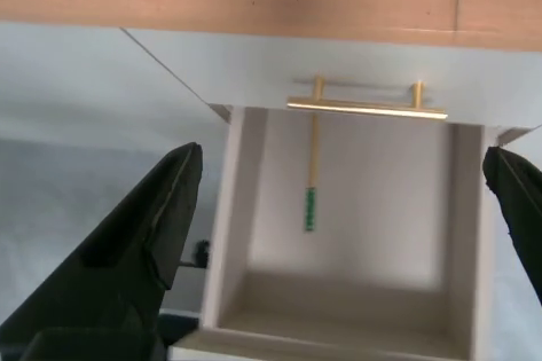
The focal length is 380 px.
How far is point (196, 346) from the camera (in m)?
0.437
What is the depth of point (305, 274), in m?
0.593
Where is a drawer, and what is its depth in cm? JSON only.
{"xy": [361, 291], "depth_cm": 58.3}
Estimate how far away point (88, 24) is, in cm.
24.1
